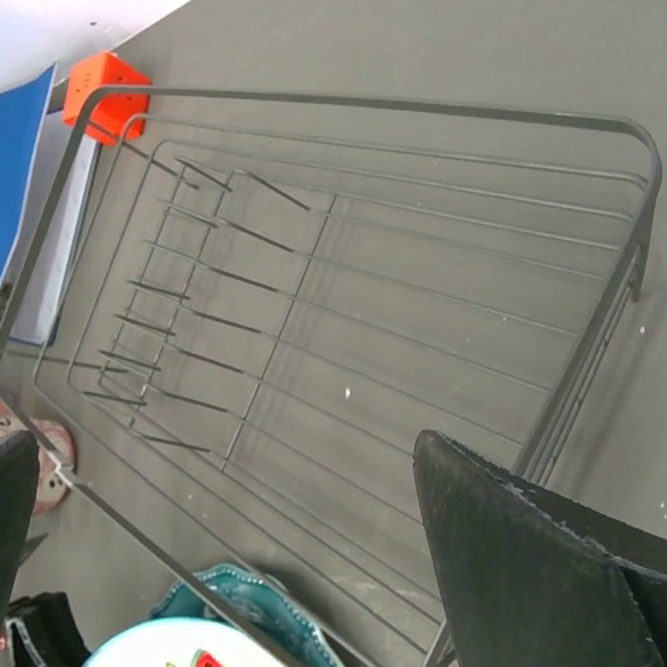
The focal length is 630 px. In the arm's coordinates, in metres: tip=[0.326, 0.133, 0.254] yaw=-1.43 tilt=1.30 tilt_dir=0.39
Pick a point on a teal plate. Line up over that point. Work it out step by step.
Teal plate: at (250, 594)
Spot straight below the gripper: (536, 514)
Error right in the picture ≈ -0.179 m
Error up in the picture ≈ -0.041 m
Picture right, in the arm's axes = (cos(yaw), sin(yaw)) = (cos(-1.43), sin(-1.43)) = (0.140, -0.990)
Picture up, in the arm's axes = (-sin(yaw), cos(yaw)) = (0.990, 0.140)
Move = error right × picture right + error up × picture up = -0.179 × (0.140, -0.990) + (-0.041) × (0.990, 0.140) = (-0.066, 0.171) m
New position = tip + move = (0.326, 0.133) + (-0.066, 0.171) = (0.260, 0.304) m
Distance to move = √((-0.066)² + 0.171²) = 0.183 m
Already lined up (within 0.02 m)? 0.183 ≥ 0.02, so no
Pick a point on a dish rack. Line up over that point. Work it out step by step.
Dish rack: at (314, 280)
Spot straight below the gripper: (536, 514)
Error right in the picture ≈ -0.125 m
Error up in the picture ≈ 0.168 m
Picture right, in the arm's axes = (cos(yaw), sin(yaw)) = (cos(-1.43), sin(-1.43)) = (0.140, -0.990)
Picture up, in the arm's axes = (-sin(yaw), cos(yaw)) = (0.990, 0.140)
Move = error right × picture right + error up × picture up = -0.125 × (0.140, -0.990) + 0.168 × (0.990, 0.140) = (0.149, 0.147) m
New position = tip + move = (0.326, 0.133) + (0.149, 0.147) = (0.475, 0.280) m
Distance to move = √(0.149² + 0.147²) = 0.209 m
Already lined up (within 0.02 m)? 0.209 ≥ 0.02, so no
